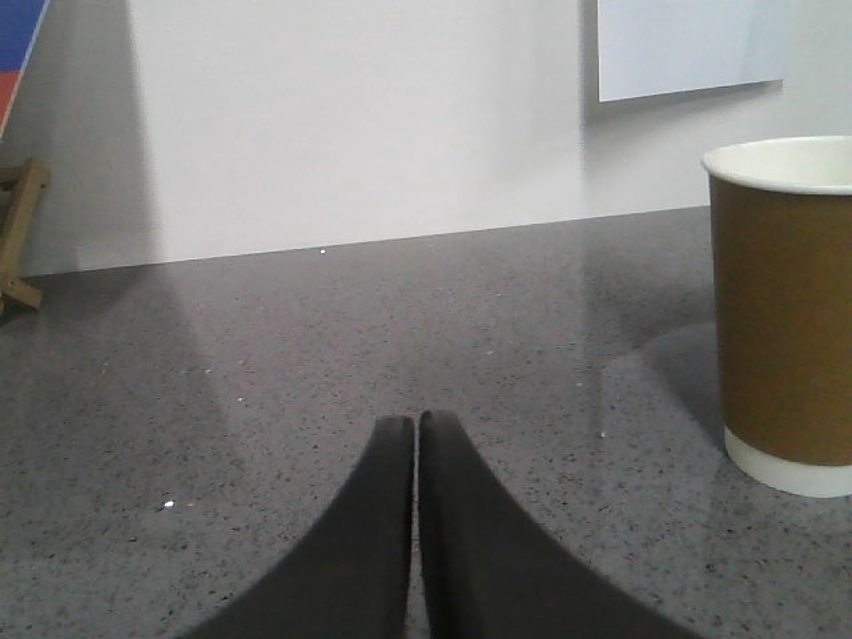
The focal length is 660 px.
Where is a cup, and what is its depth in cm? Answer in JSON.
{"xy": [786, 313], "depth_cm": 24.8}
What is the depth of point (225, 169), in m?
0.639
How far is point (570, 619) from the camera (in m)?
0.061
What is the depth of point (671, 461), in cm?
27.1
